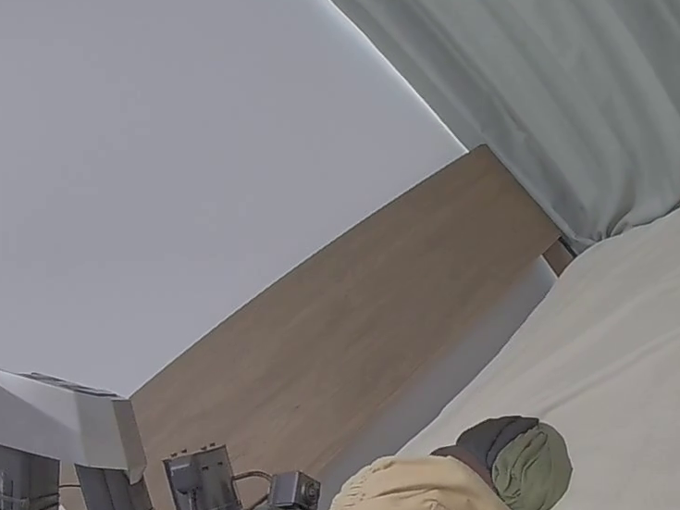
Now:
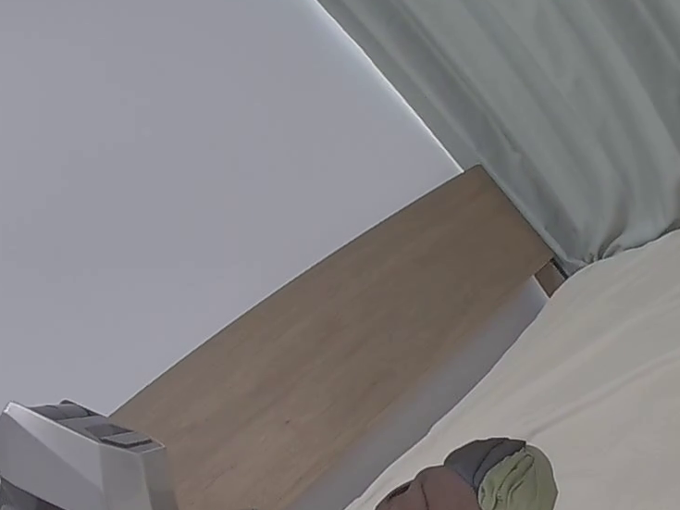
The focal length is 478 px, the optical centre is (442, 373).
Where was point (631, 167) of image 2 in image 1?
[638, 143]
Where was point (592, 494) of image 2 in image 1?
[606, 469]
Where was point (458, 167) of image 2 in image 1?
[463, 148]
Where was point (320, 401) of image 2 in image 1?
[330, 385]
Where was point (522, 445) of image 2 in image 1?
[535, 423]
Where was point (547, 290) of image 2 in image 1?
[555, 269]
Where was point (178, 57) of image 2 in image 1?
[177, 46]
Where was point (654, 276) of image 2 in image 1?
[664, 251]
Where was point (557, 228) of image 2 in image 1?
[564, 206]
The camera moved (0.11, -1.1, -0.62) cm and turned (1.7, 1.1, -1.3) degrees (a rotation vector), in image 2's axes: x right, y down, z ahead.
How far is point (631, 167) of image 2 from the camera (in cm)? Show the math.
In image 1: (638, 143)
Lens distortion: too large to triangulate
Depth ~ 118.4 cm
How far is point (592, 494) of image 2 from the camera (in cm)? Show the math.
In image 1: (606, 469)
Lens distortion: small
Corrected for the turn = (606, 469) rotated by (-1.7, -1.1, 1.3) degrees = (594, 487)
Disparity in y = 487 - 494 = -7 px, too small to triangulate
Depth ~ 53.7 cm
